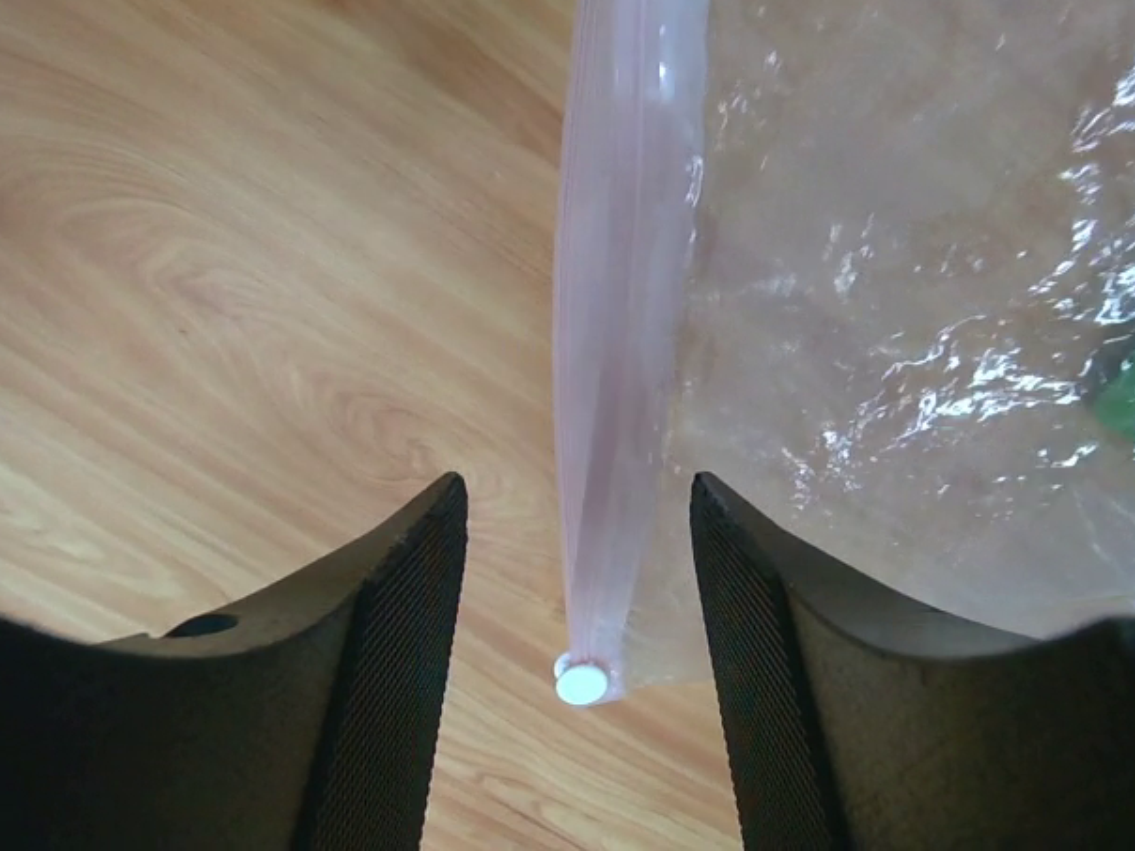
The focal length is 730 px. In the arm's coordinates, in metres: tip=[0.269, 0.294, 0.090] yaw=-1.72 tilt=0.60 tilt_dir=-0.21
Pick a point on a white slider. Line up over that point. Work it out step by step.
White slider: at (585, 682)
Where the gripper would land: (569, 404)
Offset right in the picture ≈ 0.004 m
Offset up in the picture ≈ -0.090 m
Picture right, in the arm's axes = (cos(yaw), sin(yaw)) = (cos(-1.72), sin(-1.72)) = (-0.149, -0.989)
Picture up, in the arm's axes = (-sin(yaw), cos(yaw)) = (0.989, -0.149)
Move = offset right · picture right + offset up · picture up = 0.004 · (-0.149, -0.989) + (-0.090) · (0.989, -0.149) = (-0.090, 0.009) m
Target = tip + move = (0.269, 0.294) + (-0.090, 0.009) = (0.179, 0.303) m
Distance to move = √((-0.090)² + 0.009²) = 0.090 m
Lined up already (within 0.02 m)? 0.090 ≥ 0.02, so no
